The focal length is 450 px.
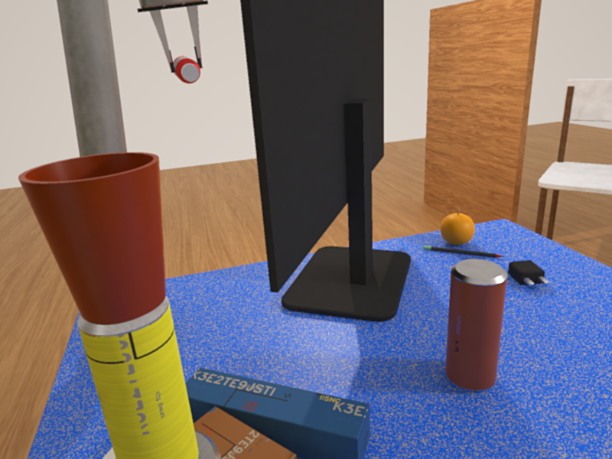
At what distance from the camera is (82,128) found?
0.52 meters

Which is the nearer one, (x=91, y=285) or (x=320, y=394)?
(x=91, y=285)

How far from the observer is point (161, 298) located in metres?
0.28

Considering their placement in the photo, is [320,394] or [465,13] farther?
[465,13]

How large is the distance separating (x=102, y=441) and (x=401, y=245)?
0.58 m

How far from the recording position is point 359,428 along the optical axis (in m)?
0.39

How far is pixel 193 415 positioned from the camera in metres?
0.45

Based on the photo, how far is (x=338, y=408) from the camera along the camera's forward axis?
1.359ft

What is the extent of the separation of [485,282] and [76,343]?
0.52m

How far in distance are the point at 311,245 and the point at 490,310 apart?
0.20 meters

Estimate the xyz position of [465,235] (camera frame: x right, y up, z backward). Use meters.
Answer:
(0.283, -0.010, -0.803)

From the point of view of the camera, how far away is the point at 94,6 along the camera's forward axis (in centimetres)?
50.2

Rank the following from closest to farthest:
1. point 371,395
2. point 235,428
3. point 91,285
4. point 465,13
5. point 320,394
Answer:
point 91,285 < point 235,428 < point 320,394 < point 371,395 < point 465,13

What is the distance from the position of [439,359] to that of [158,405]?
0.36 metres

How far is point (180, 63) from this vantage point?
0.83m

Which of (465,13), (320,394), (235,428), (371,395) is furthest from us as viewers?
(465,13)

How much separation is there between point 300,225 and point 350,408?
7.23 inches

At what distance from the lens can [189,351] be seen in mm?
579

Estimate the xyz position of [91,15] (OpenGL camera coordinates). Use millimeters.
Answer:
(-237, 237, -501)

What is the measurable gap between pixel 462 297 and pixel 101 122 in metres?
0.44

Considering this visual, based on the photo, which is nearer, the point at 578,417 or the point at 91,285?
the point at 91,285

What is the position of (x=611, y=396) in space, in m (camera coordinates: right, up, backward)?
(0.312, -0.170, -0.462)

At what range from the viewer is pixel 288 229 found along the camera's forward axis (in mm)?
439
